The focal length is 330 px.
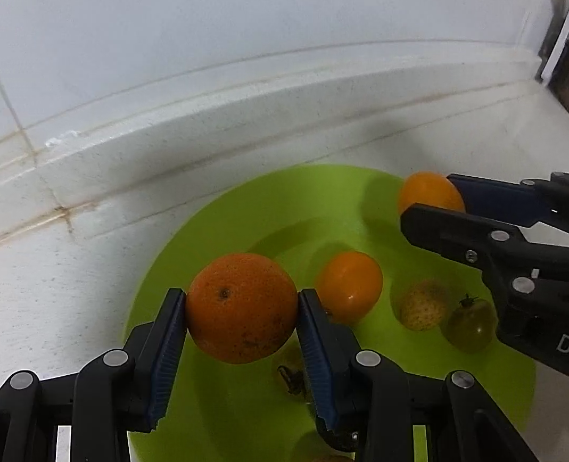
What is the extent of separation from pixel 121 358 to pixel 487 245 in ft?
0.372

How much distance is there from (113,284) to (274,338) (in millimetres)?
104

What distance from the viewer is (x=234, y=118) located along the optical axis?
0.639ft

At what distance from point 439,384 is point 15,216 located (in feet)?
0.746

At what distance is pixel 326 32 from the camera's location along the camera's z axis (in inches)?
7.46

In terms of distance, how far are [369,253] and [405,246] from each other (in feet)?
0.073

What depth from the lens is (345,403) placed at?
0.069 meters

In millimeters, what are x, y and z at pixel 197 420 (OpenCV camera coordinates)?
(-33, 79, 115)

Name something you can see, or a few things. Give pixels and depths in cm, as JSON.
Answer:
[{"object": "speckled yellow fruit", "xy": [421, 305], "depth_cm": 14.3}, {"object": "lime-green plate", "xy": [229, 449], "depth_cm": 11.3}, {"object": "greenish fruit", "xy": [471, 324], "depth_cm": 13.9}]

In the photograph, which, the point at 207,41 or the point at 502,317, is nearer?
the point at 502,317

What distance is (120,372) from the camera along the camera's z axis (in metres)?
0.068

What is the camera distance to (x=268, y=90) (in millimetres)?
193

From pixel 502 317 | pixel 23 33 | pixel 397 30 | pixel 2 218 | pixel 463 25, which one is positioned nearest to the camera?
pixel 502 317

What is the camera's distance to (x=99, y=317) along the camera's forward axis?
0.474 feet

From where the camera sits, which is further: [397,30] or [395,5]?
[397,30]

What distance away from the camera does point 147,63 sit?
146 millimetres

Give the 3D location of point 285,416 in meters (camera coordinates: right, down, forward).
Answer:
(0.003, 0.081, 0.127)

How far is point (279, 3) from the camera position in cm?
15.6
